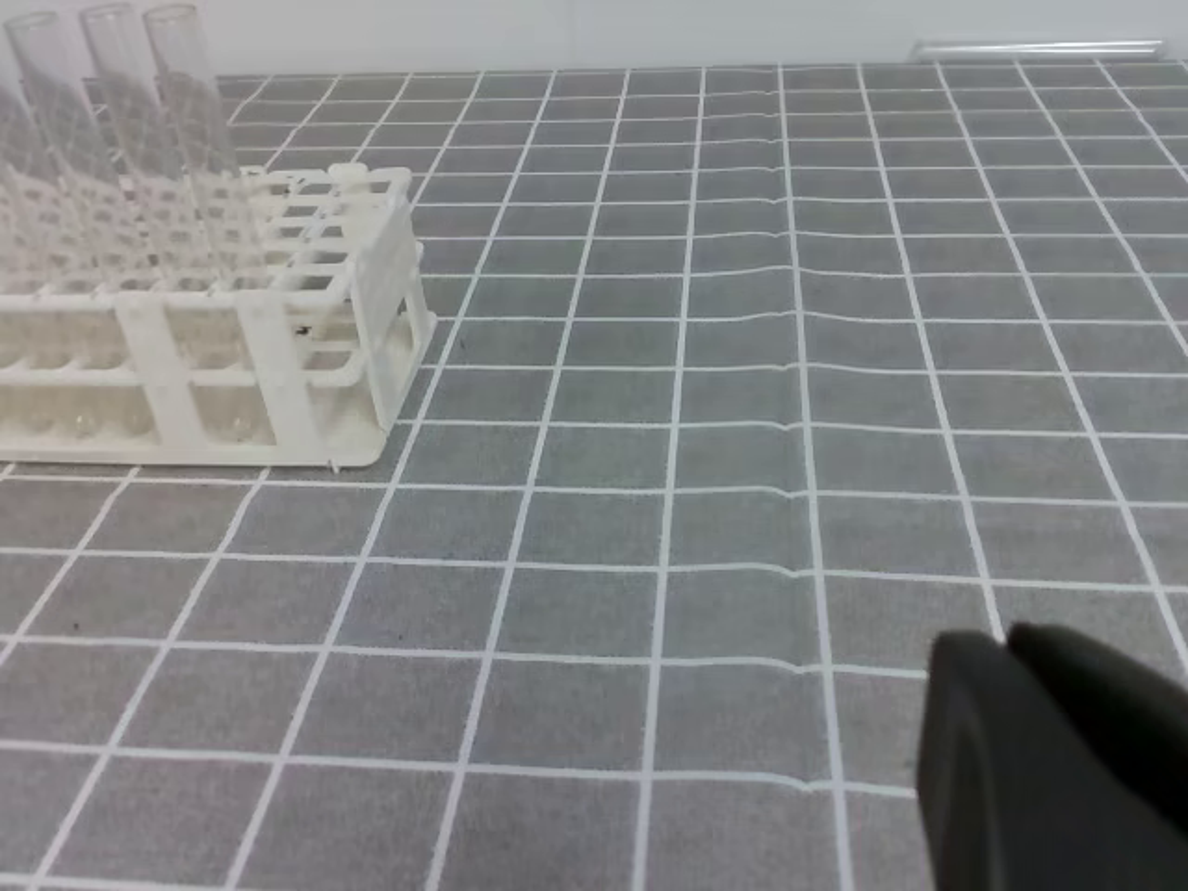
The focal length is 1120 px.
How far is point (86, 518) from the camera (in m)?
0.382
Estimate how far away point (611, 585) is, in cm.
34.0
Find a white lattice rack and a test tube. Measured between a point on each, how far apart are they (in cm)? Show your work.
White lattice rack: at (286, 372), depth ≈ 37.2 cm
Test tube: at (121, 91), depth ≈ 34.6 cm
Offset across the image ≈ 9.3 cm
Depth offset = 37.2 − 34.6 = 2.6 cm
Distance = √(offset across the image² + depth offset²) = √(9.3² + 2.6²) = 9.7 cm
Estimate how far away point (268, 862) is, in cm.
27.0
